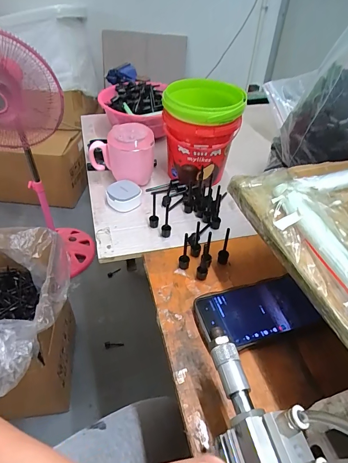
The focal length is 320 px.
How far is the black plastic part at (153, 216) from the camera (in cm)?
49.3
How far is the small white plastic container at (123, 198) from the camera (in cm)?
53.9
